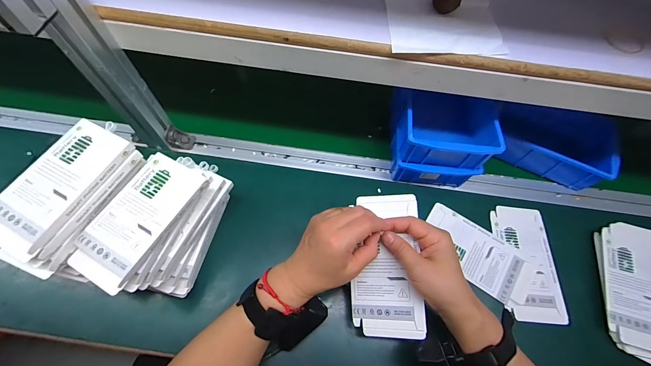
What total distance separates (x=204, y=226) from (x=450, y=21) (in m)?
0.40

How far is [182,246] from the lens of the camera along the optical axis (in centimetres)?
36.8

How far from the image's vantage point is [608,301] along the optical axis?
41.2 centimetres

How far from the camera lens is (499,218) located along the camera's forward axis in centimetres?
47.4

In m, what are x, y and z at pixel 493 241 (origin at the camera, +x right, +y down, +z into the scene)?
(0.262, 0.091, 0.459)

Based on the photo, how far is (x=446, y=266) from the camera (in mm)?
324

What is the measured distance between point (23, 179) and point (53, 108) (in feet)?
1.79

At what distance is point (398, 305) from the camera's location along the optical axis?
0.36 metres

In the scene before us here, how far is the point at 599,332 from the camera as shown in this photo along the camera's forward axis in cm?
40.6

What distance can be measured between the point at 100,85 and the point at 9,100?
49.8 cm

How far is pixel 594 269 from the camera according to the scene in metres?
0.45

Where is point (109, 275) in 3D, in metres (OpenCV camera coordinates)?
(-0.223, 0.096, 0.305)

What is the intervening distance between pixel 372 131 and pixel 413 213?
0.23 m

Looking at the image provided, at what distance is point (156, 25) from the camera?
0.34 metres

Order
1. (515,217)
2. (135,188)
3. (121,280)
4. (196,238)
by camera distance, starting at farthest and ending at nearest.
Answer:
(515,217) → (196,238) → (135,188) → (121,280)

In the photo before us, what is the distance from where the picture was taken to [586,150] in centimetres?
54.6

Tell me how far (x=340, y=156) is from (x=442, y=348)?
12.78 inches

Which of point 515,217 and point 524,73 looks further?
point 515,217

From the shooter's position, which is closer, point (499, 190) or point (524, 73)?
point (524, 73)

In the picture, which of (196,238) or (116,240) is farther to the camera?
(196,238)

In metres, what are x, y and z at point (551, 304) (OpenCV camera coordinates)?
(0.323, 0.174, 0.421)

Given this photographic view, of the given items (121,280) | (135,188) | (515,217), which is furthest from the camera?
(515,217)

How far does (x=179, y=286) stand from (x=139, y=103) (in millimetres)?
261
